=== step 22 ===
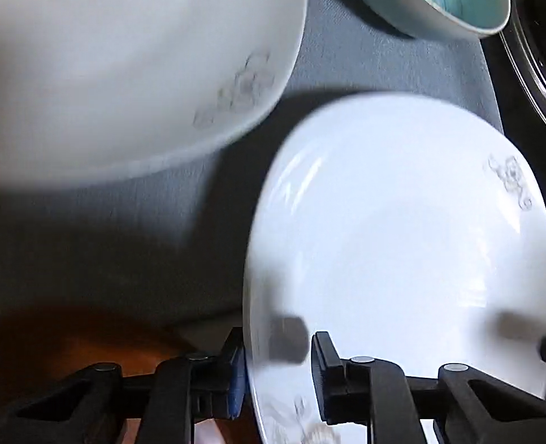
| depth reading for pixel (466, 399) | 3.0 in |
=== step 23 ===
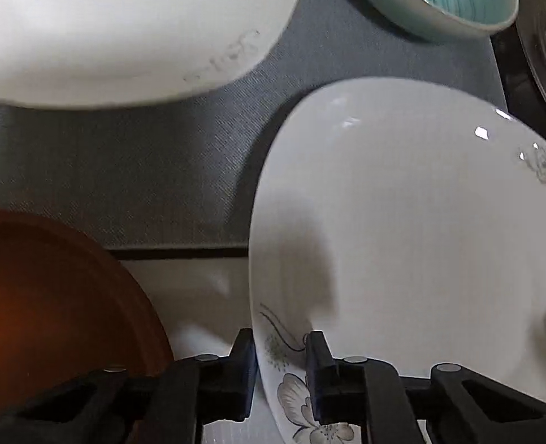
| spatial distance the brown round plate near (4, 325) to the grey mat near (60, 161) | 3.0 in |
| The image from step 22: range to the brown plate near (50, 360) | 4.7 in |
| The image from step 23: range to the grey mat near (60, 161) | 6.8 in |
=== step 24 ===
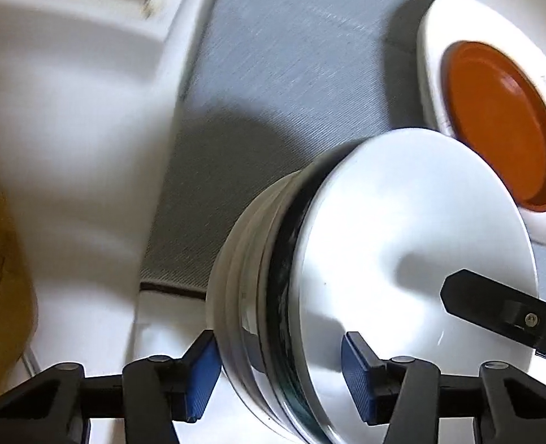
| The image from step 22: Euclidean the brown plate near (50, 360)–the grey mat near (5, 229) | 1.8 in |
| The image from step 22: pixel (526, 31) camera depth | 10.6 in |
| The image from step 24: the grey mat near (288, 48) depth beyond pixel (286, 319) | 5.6 in |
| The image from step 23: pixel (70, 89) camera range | 5.9 in |
